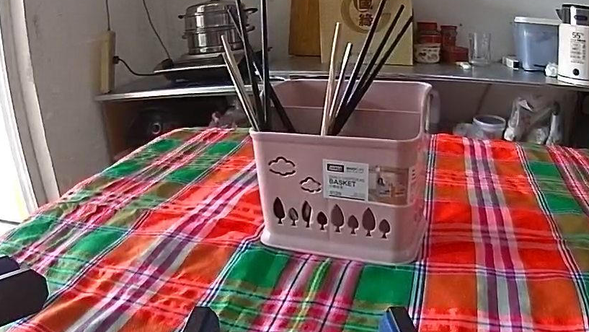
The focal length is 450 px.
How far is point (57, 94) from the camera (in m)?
1.341
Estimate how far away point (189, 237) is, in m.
0.431
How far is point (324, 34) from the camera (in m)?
1.416
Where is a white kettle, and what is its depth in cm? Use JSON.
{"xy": [580, 35], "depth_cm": 101.0}
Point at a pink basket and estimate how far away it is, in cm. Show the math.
Location: (348, 194)
Endpoints: (257, 167), (425, 173)
Span in the image = sqrt((425 - 257)**2 + (173 - 167)**2) = 168 px
Real span ~ 14.5 cm
Depth = focal length * real span / span in the image = 450 * 14.5 / 168 = 38.8 cm
